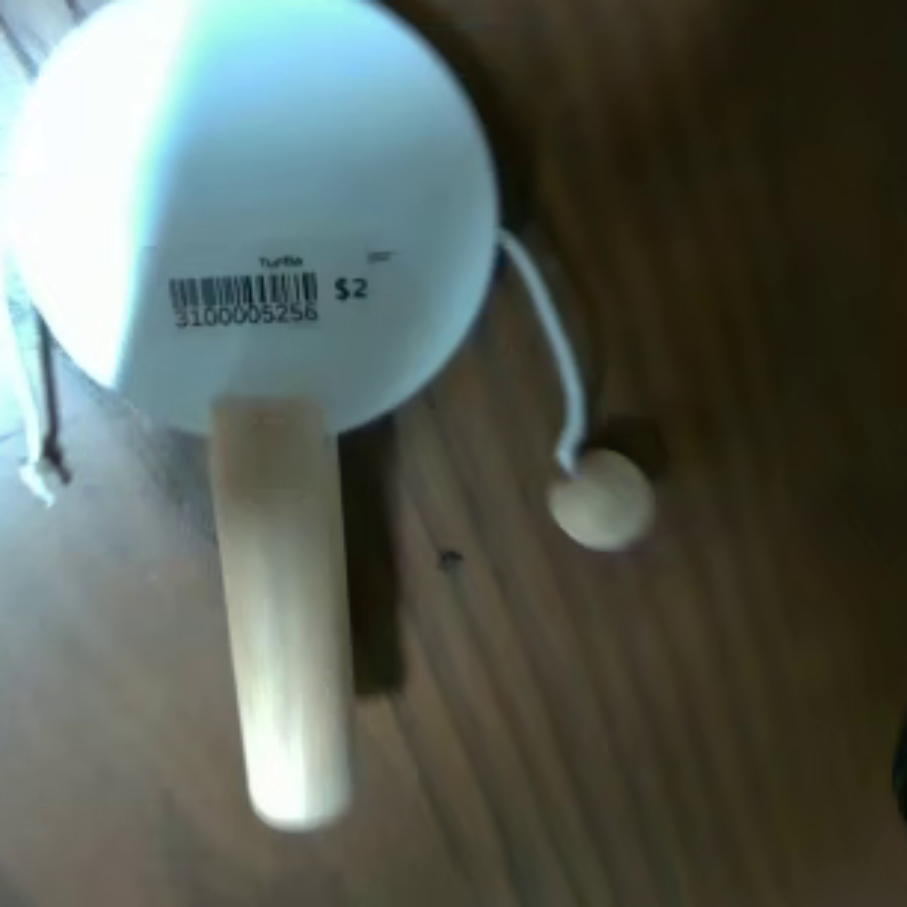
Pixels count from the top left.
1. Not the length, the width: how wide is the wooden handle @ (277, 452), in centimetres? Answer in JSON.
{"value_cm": 1.4}
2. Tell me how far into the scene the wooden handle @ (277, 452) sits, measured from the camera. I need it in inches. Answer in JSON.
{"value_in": 4.3}
